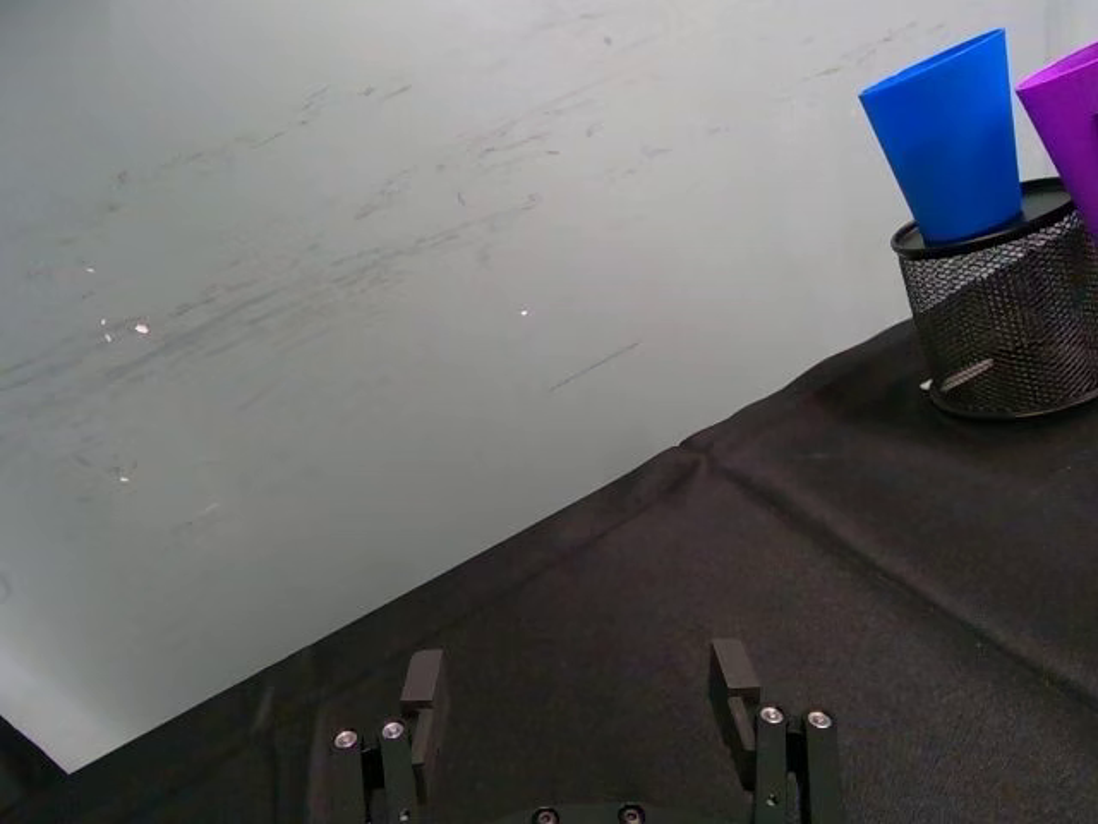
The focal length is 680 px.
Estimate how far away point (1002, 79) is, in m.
0.297
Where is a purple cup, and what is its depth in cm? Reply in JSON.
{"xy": [1057, 95], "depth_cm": 26.9}
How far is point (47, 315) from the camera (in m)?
0.537
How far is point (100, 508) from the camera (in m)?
0.588
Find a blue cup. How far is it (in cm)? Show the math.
Location: (939, 115)
Opposite edges: (929, 59), (1003, 224)
Size in pixels = sqrt((1003 - 929)^2 + (224 - 59)^2) = 181 px
True size ≈ 8.2 cm
Depth = focal length * true size / size in pixels = 680 * 8.2 / 181 = 30.8 cm
